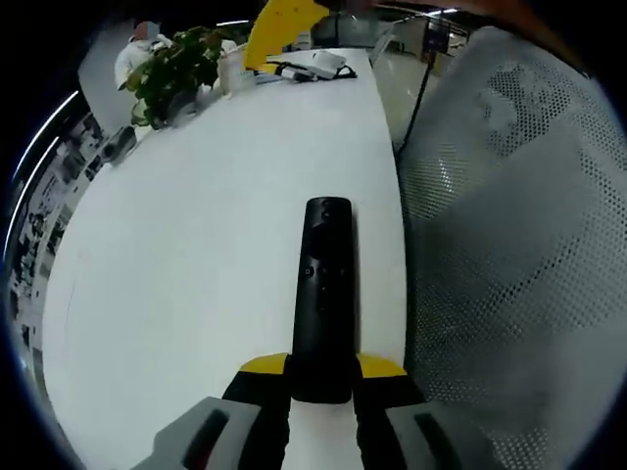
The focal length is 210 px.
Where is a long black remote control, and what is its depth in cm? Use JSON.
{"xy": [320, 362], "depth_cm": 9.9}
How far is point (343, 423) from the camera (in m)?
0.10
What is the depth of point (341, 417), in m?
0.10
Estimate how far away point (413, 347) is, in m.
0.13
